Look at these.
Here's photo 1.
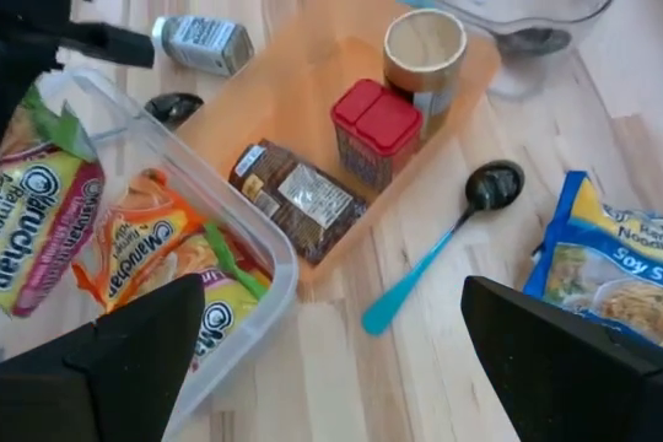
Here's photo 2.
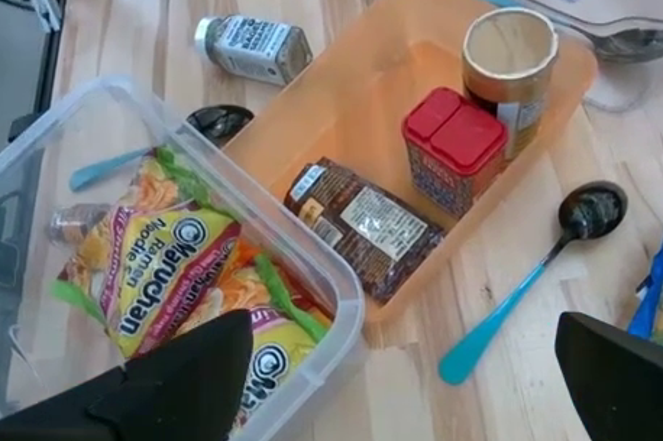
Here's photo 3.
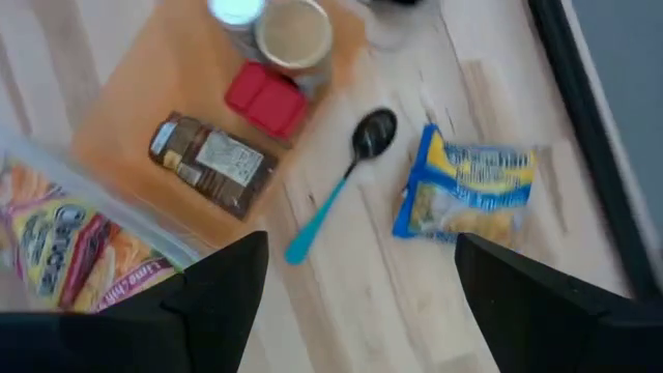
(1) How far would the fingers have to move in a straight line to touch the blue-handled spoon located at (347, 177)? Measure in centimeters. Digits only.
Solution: 26.3
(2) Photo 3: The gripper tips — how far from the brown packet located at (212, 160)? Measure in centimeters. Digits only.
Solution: 29.7
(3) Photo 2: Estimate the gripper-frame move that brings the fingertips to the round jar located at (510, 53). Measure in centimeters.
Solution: 8.4 right / 6.7 up / 22.8 forward
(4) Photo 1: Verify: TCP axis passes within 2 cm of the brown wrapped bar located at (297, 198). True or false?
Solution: False.
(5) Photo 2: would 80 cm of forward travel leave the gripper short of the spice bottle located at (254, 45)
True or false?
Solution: False.
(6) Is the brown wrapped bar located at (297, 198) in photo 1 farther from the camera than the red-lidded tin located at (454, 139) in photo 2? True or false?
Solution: True.
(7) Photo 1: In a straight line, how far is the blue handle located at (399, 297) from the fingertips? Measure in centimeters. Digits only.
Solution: 24.6
